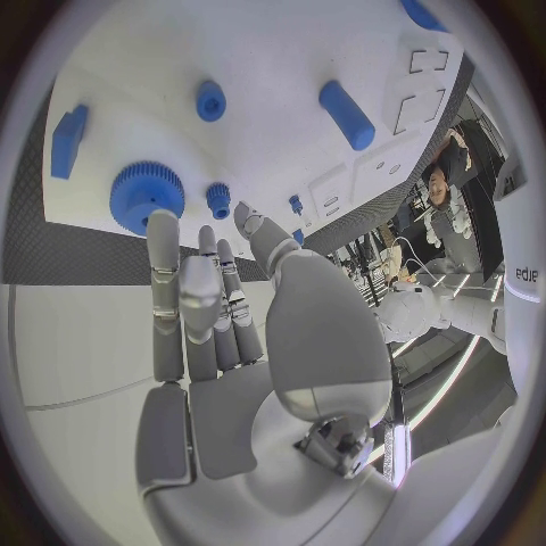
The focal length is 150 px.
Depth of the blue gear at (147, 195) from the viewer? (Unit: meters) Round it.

About 0.08 m

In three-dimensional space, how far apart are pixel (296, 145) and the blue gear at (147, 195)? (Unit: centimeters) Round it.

About 12 cm

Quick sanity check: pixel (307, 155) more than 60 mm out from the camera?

Yep

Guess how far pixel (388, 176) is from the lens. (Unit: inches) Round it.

About 8 in

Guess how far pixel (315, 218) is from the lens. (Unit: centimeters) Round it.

About 27 cm

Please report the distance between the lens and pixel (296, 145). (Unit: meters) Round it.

About 0.11 m

